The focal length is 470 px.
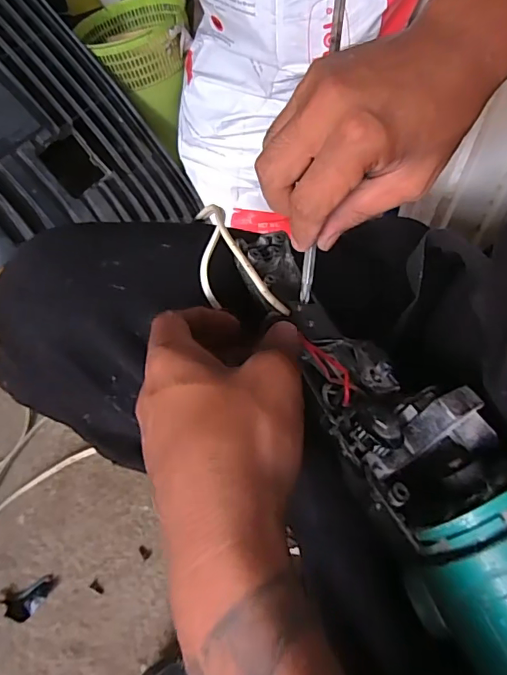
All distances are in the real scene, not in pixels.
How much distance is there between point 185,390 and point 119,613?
18.78 inches

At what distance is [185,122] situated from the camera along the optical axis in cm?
72.8

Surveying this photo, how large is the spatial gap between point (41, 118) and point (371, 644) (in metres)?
0.699

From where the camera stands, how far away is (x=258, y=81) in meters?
0.596

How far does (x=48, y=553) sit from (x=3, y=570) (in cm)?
4.9

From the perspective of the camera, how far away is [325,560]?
274 millimetres

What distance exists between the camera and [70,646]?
0.571 m

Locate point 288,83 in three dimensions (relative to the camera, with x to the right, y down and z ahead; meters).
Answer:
(0.046, -0.336, 0.563)

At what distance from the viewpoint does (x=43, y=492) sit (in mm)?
644

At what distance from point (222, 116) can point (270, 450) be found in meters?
0.614

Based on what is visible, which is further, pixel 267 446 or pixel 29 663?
pixel 29 663

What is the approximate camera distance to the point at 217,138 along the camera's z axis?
71.1cm

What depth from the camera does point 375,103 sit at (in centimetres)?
19.3

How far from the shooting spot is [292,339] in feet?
0.856

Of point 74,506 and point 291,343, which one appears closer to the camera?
point 291,343

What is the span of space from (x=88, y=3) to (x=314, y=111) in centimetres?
109.6

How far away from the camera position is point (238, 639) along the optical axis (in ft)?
0.515

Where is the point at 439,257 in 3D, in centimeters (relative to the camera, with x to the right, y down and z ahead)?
(13.4, -6.2, 34.4)

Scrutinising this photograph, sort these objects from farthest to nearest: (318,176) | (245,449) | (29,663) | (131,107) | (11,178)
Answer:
(131,107) > (11,178) > (29,663) > (318,176) > (245,449)

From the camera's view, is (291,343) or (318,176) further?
(291,343)

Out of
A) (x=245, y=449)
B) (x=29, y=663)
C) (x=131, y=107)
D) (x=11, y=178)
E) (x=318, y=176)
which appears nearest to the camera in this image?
(x=245, y=449)

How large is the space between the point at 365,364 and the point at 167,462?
0.130 m

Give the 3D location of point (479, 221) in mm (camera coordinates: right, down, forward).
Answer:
(283, -153, 589)
